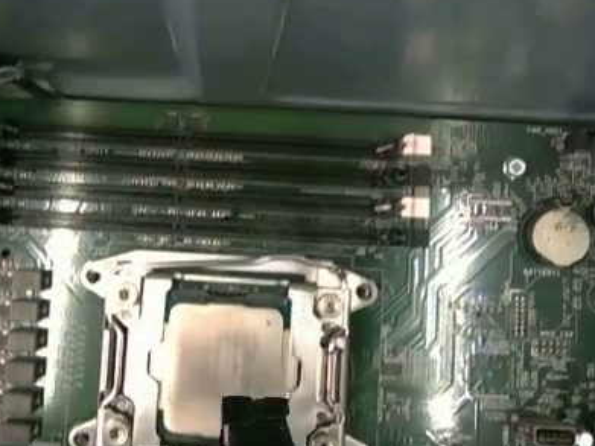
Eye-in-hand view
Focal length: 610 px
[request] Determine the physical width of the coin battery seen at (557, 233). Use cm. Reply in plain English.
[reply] A gripper closing on the coin battery seen at (557, 233) needs an opening of about 2.4 centimetres.
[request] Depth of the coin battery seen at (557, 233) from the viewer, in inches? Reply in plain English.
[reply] Seen from the camera, the coin battery seen at (557, 233) lies at a depth of 8.1 inches.
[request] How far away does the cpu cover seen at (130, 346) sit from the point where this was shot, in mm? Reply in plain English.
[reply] Relative to the camera, the cpu cover seen at (130, 346) sits at a depth of 204 millimetres.
